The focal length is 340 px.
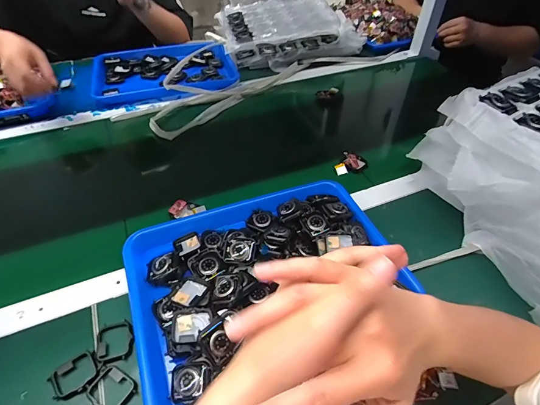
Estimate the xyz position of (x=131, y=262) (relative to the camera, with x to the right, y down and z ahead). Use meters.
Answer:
(-0.171, 0.075, 0.433)

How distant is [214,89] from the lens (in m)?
0.781

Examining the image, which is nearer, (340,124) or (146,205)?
(146,205)

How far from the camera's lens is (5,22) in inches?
32.34

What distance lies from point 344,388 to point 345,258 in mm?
84

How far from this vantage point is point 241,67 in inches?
32.61

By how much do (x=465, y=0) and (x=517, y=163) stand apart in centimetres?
92.2

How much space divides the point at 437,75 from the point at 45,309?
0.904 m

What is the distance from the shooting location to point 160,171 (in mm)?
1124

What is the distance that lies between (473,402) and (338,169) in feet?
1.254

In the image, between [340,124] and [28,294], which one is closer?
[28,294]

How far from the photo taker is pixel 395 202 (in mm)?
536

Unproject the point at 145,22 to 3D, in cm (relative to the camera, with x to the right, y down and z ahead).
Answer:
(-31.7, -46.1, 89.2)

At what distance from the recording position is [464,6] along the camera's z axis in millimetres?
1053

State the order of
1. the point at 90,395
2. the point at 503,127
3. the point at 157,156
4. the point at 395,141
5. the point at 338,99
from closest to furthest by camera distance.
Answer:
the point at 90,395 < the point at 503,127 < the point at 395,141 < the point at 157,156 < the point at 338,99

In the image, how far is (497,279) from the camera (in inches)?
17.22

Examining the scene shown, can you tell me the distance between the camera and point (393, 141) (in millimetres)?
982

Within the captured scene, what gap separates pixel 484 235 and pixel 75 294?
55.5 centimetres

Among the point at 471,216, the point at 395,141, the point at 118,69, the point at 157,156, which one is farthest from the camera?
the point at 157,156

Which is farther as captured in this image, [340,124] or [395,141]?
[340,124]

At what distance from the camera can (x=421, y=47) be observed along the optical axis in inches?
32.55

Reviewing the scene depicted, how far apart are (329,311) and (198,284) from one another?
0.266m

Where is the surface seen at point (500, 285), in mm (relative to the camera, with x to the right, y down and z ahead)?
(305, 110, 435)
